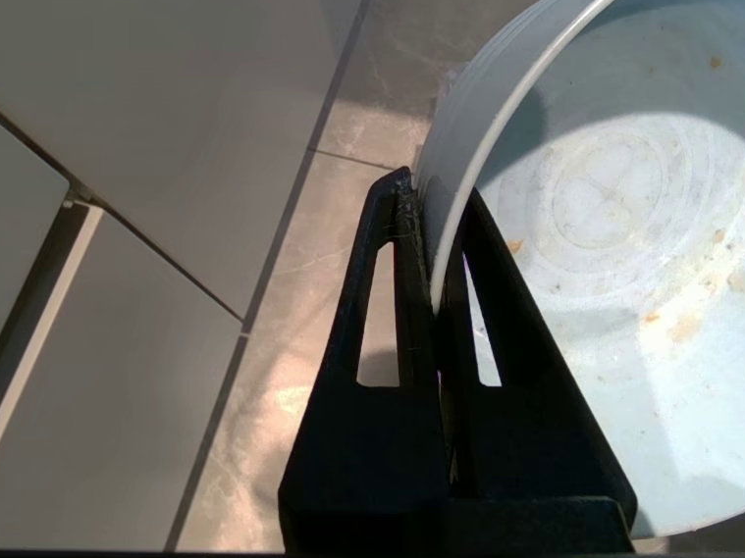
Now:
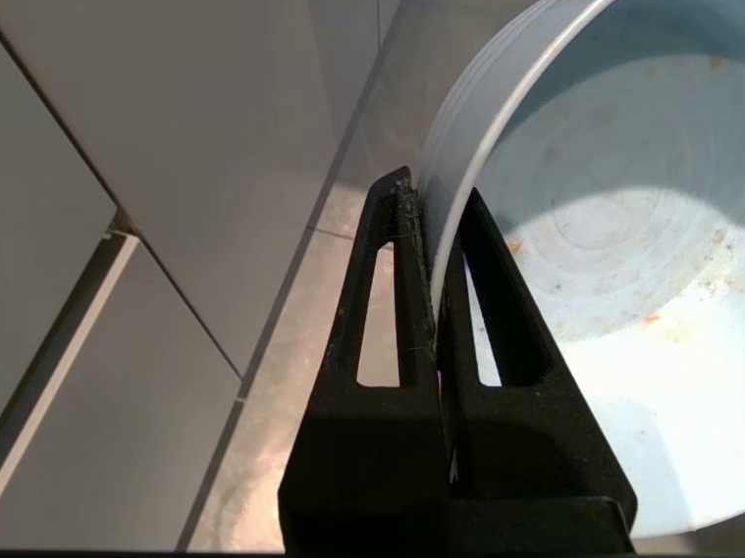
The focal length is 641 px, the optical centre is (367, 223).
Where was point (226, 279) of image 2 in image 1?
[216, 225]
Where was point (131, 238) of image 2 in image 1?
[94, 208]
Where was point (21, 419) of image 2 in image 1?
out of view
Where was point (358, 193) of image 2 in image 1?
[361, 111]
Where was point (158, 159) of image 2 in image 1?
[117, 109]
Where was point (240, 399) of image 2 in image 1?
[244, 334]
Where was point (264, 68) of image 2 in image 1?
out of view
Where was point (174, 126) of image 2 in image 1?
[134, 68]
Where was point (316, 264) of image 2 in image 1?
[318, 188]
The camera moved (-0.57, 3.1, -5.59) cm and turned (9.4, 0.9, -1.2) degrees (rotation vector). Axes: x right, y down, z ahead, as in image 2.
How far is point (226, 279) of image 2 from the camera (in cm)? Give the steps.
Same point in image 1: (216, 225)
Lens distortion: small
With the camera's turn undone = (216, 225) rotated by (-9.4, -0.9, 1.2) degrees = (202, 328)
Disparity in y = 328 - 279 = 49 px
Pixels from centre = 328 - 223 = 105 px
Depth = (focal length · move down - pixels from centre · move ahead) / disparity = (641 · 3.1 - 105 · (-5.59)) / 49 = (1987.1 - (-586.95)) / 49 = 2574.05 / 49 = 52.5 cm
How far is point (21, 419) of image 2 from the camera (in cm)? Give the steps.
Same point in image 1: out of view, so can't triangulate
Depth by eye ≈ 31.4 cm
